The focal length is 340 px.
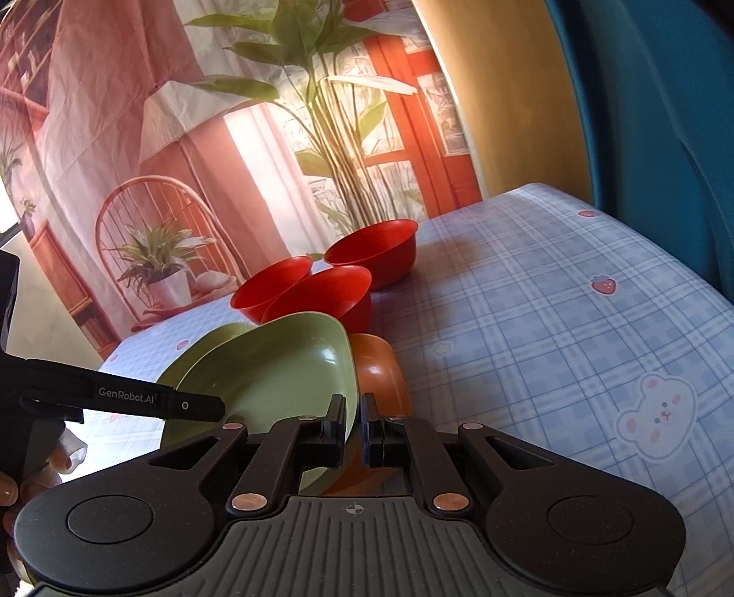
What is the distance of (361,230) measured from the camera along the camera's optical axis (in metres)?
0.445

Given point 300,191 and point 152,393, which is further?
point 300,191

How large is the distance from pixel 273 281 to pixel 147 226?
438 mm

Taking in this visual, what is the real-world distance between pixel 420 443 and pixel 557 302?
0.243 metres

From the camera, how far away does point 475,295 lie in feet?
1.036

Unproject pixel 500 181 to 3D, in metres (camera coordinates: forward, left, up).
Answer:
(0.564, -0.281, 0.264)

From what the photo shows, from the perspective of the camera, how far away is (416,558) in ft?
0.140

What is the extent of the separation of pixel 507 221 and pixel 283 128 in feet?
1.340

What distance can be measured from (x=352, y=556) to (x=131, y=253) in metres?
0.883

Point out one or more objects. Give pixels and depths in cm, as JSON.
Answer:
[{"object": "orange plate", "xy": [379, 368], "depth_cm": 21.2}]

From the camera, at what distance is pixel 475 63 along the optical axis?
1.556ft

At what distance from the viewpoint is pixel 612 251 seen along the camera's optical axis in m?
0.270

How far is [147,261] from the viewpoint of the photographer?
0.718 metres

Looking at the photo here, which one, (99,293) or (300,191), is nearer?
(300,191)

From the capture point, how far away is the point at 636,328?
19.4 cm

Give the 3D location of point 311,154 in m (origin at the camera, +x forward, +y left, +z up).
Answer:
(0.557, 0.072, 0.298)

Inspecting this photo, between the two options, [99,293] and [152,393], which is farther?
[99,293]

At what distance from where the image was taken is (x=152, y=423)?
1.160ft
